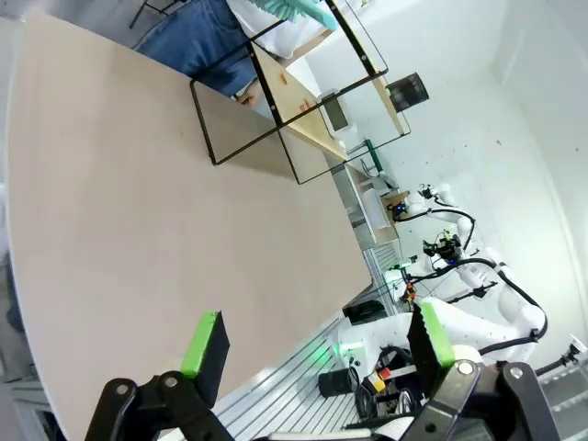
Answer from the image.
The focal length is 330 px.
Query: Looking at this photo, what's the depth of the spot at (130, 214) in centimetres? Roughly is fine.
Result: Close to 40 cm.
Query: Say the depth of the spot at (390, 326). I need it in centimetres. Roughly is fine.
Result: Close to 106 cm.
Query: What distance is there between the spot at (96, 125) and the spot at (390, 326) in centimetres? Roughly is fine.
Result: Roughly 101 cm in a straight line.
Query: Could you figure out which of the spot at (157, 163) and the spot at (529, 262) is farther away?
Result: The spot at (529, 262) is farther.
